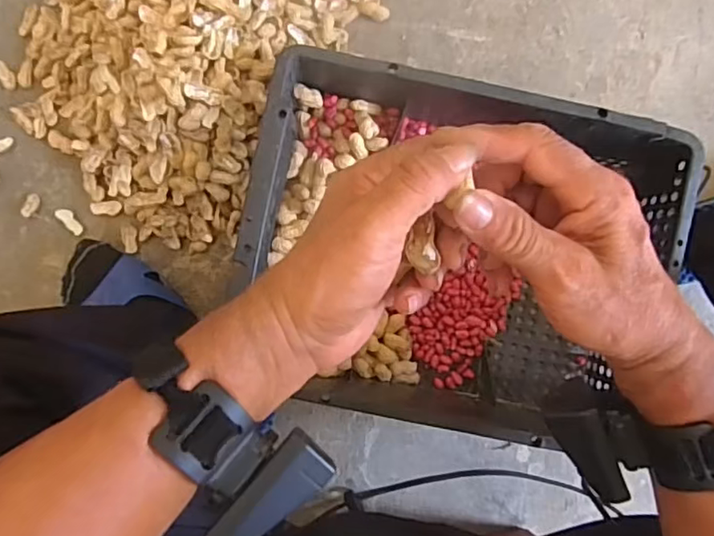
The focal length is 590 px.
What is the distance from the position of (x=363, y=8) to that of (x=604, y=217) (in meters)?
0.479

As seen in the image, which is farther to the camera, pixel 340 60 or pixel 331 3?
pixel 331 3

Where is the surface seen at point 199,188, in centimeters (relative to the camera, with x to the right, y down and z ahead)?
(-16.2, -8.2, 61.1)

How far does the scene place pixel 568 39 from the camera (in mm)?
678

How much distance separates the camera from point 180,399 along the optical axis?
25.2 cm

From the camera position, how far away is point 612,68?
681 mm

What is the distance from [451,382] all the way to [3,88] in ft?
1.905

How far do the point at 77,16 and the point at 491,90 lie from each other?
0.434m

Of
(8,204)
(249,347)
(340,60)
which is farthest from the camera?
(8,204)

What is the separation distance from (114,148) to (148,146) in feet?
0.172

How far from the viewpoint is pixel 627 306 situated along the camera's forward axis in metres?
0.272

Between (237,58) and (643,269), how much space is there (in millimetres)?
440

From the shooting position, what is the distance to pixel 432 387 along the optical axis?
65.5cm

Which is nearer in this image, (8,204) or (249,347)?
(249,347)

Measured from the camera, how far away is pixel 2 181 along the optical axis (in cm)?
64.5

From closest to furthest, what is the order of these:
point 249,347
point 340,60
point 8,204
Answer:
1. point 249,347
2. point 340,60
3. point 8,204

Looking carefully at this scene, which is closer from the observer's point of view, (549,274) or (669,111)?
(549,274)

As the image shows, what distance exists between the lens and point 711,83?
68.3cm

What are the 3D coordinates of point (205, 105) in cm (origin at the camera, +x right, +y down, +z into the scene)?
(-14.2, -15.2, 55.8)

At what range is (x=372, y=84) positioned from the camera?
1.946 feet

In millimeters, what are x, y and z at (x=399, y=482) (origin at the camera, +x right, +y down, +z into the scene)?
(49, 243, 668)

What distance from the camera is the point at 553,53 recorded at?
67.6 cm

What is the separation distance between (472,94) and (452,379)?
304mm
